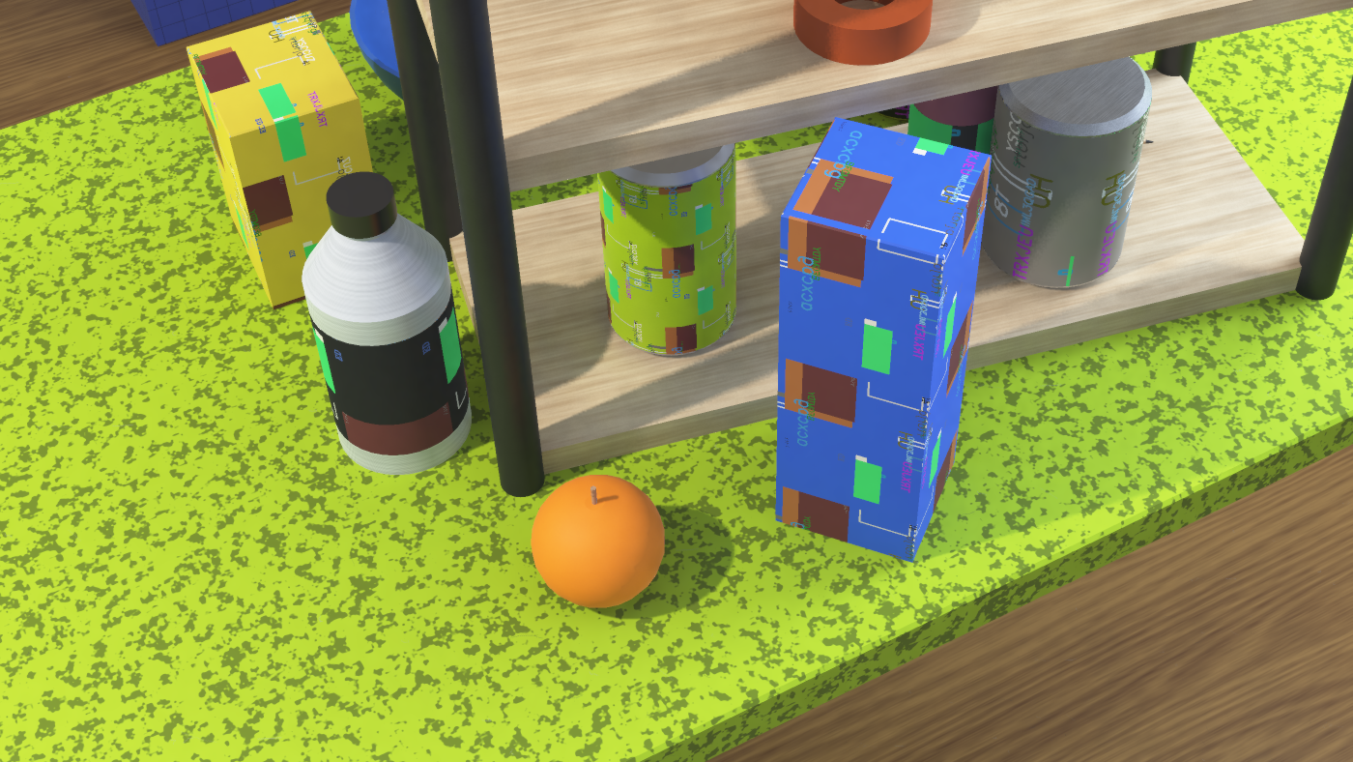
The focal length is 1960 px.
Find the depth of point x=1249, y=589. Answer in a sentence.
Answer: It's 195.4 centimeters away.
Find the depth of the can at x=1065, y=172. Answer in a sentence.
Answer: It's 94.9 centimeters away.
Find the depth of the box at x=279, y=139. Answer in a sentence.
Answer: It's 96.5 centimeters away.
